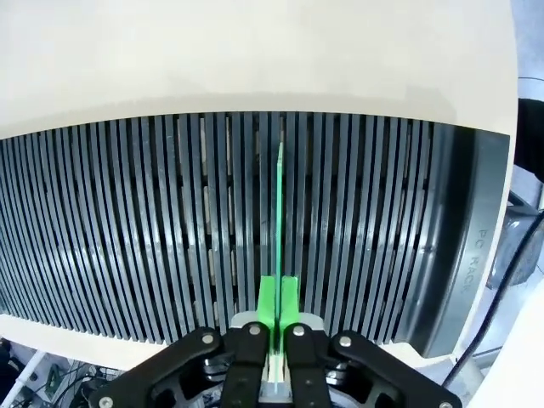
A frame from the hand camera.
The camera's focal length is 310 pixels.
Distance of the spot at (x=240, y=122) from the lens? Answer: around 172 millimetres
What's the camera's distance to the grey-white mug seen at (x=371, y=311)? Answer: not in the image
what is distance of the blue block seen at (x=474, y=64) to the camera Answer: blue block not visible
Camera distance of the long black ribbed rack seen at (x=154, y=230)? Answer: around 191 millimetres
